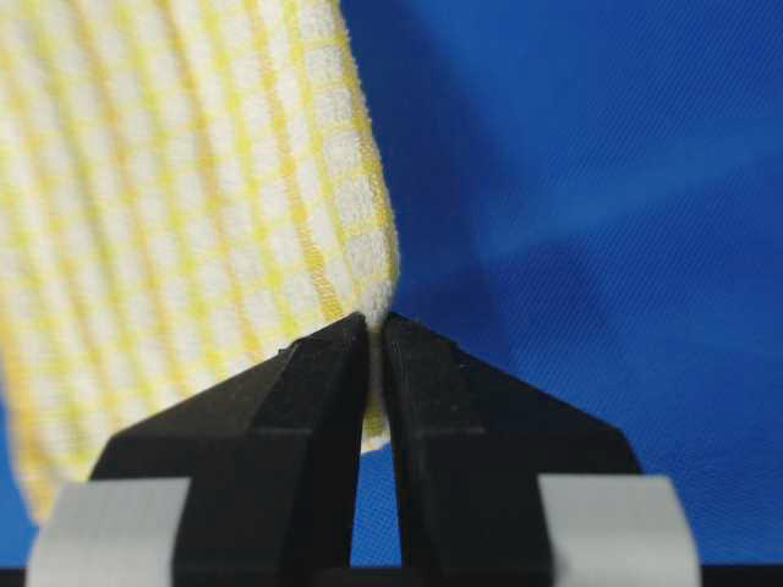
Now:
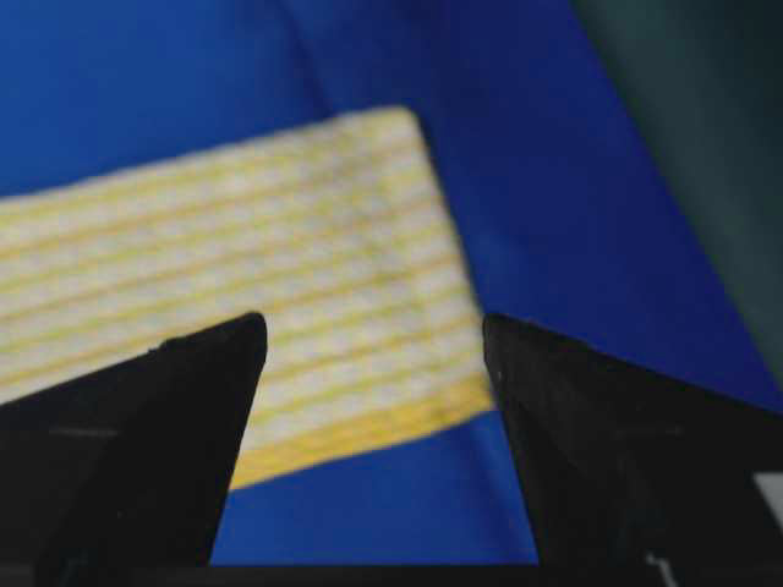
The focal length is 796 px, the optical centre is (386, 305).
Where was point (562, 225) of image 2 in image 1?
out of view
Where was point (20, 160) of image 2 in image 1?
out of view
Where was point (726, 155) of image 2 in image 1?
out of view
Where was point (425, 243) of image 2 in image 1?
out of view
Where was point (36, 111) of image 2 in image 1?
out of view
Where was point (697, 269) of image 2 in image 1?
out of view
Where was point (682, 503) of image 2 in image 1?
on the gripper
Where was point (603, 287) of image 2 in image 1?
out of view
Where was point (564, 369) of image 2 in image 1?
on the gripper
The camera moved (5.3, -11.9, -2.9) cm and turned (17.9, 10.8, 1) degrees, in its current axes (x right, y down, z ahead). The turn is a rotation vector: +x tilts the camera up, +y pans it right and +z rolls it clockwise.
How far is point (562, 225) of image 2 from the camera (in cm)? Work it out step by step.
In image 1: out of view, so can't triangulate
Depth by eye ≈ 33.7 cm
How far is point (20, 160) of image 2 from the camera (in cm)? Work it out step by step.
In image 1: out of view, so can't triangulate
Depth by eye ≈ 34.0 cm
